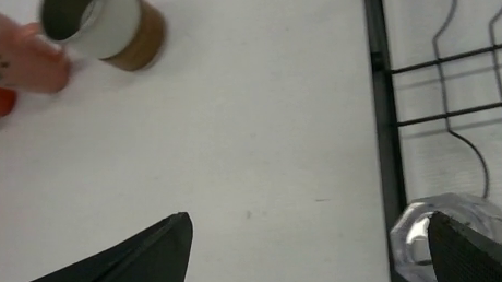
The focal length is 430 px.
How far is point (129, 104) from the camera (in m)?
0.415
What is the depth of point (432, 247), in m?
0.147
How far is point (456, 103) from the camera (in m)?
0.294
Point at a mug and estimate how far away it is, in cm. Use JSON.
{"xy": [0, 53], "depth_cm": 38.1}
